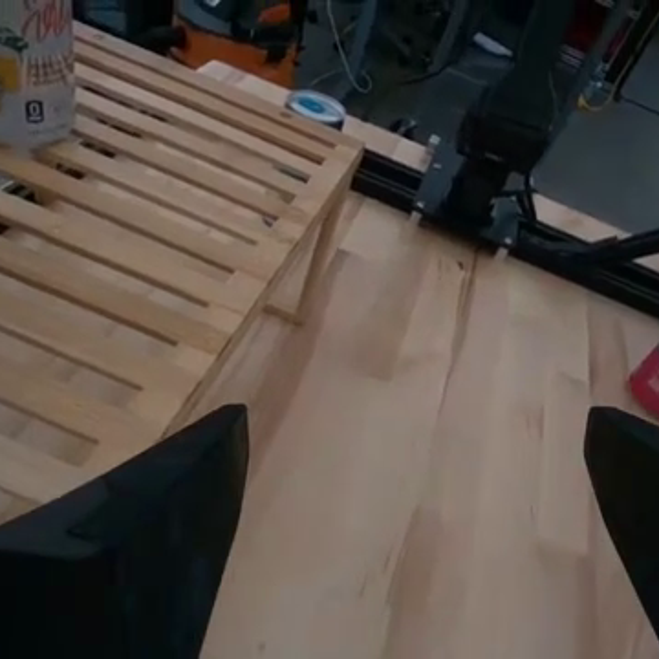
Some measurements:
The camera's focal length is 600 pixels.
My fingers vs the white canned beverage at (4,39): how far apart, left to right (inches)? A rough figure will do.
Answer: Something like 7 inches left.
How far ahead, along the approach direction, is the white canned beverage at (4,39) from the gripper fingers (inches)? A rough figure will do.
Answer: 7 inches ahead.
